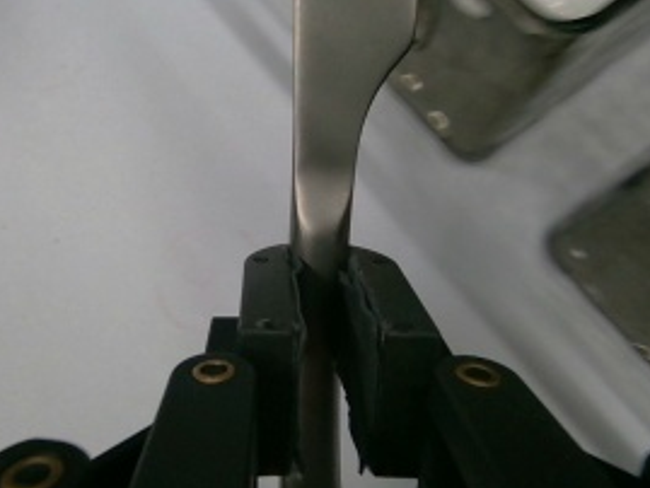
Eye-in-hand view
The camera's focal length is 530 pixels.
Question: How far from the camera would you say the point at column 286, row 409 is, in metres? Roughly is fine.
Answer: 0.07

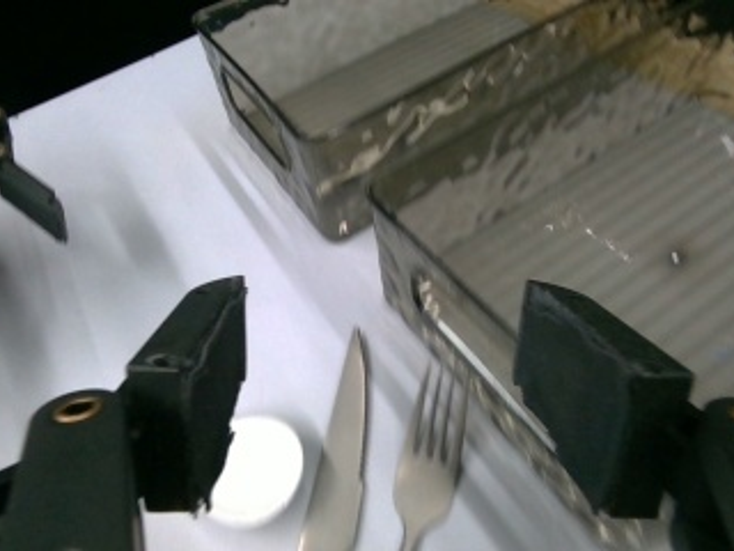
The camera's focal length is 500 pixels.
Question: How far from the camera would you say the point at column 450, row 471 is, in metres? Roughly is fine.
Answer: 0.21

